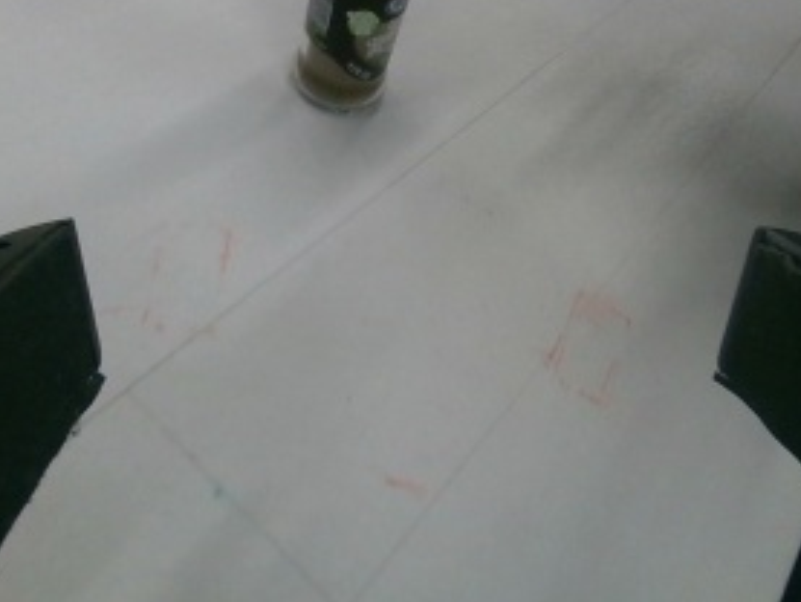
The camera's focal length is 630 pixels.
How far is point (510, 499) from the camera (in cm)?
20.4
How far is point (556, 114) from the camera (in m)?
0.306
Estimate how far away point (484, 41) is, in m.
0.320
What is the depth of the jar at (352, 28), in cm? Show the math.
True size ≈ 3.4 cm
Opposite edges: (306, 19), (393, 37)
Size in the image = √((393 - 306)² + (37 - 19)²) = 89 px
Depth = focal length · true size / size in the image = 630 · 3.4 / 89 = 24.1 cm
